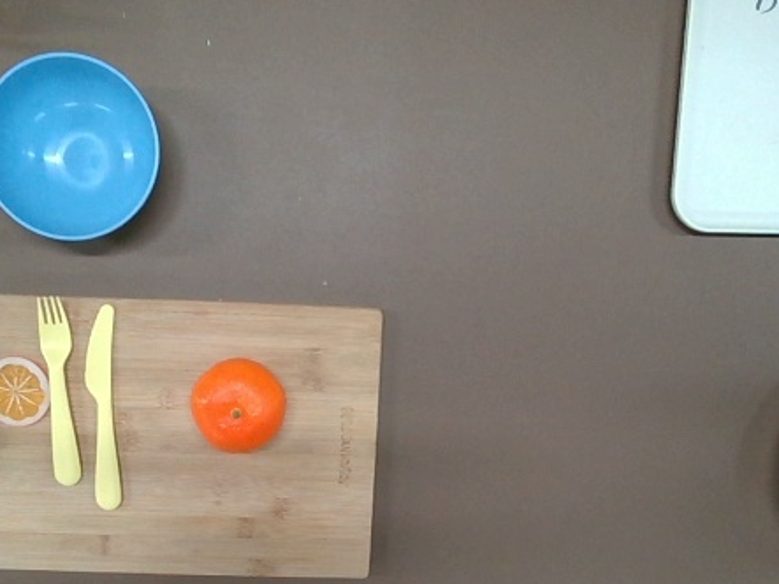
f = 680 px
Input: Which way does the orange near <238, 401> travel if it's shoved inward, toward the photo's middle, left or right?
Output: right
Input: Holding which one near the lens would still let the robot see more of the scene, the orange near <238, 401> or the blue bowl near <65, 138>?
Output: the orange
